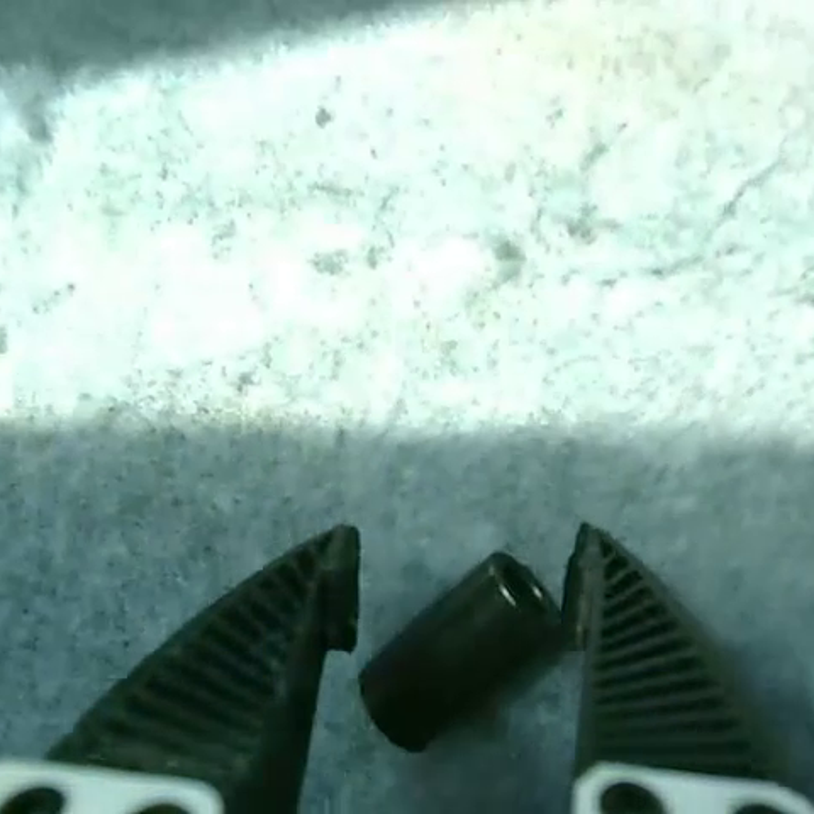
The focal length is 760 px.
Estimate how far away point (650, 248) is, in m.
0.127
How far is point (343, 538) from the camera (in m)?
0.117
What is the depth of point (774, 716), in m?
0.126
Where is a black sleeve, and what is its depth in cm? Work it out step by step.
Pixel: (458, 648)
Edges: (370, 718), (544, 588)
Size in pixels = √((544 − 370)² + (718 − 588)²) = 217 px
Physical size ≈ 3.8 cm
Distance from the camera = focal length × physical size / size in pixels = 760 × 3.8 / 217 = 13.3 cm
